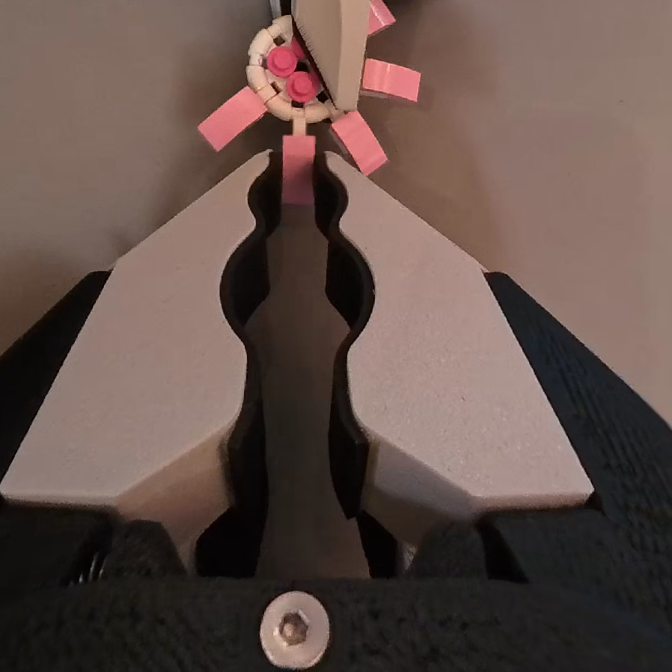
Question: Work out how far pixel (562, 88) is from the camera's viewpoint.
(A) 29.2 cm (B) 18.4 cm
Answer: (B)

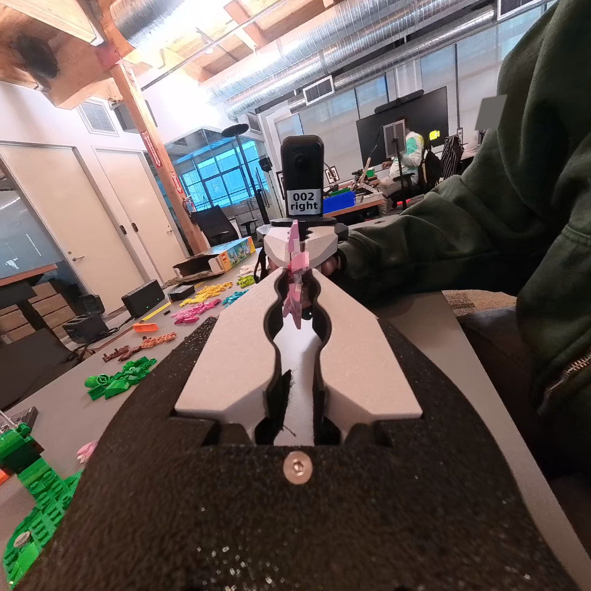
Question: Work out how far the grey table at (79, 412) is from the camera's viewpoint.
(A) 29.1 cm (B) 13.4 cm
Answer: (A)

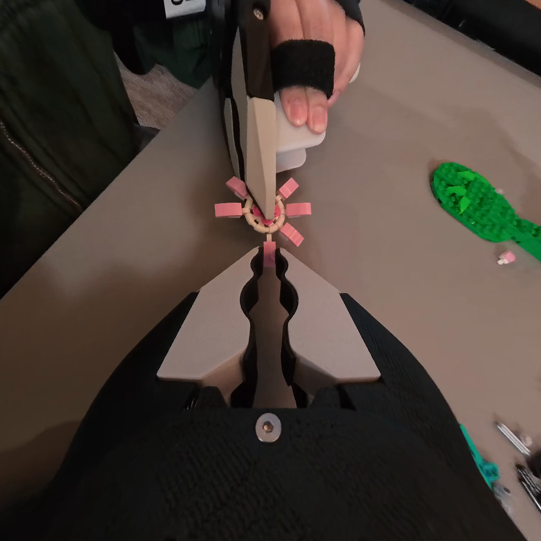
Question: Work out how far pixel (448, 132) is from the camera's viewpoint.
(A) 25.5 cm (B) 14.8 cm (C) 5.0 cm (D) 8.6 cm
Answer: (A)

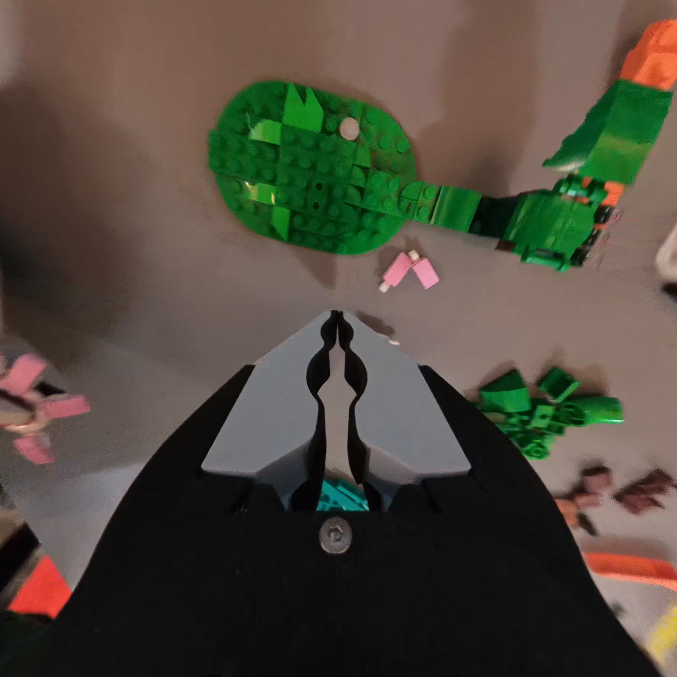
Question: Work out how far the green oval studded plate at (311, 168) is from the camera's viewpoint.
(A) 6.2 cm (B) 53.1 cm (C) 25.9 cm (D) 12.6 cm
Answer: (D)

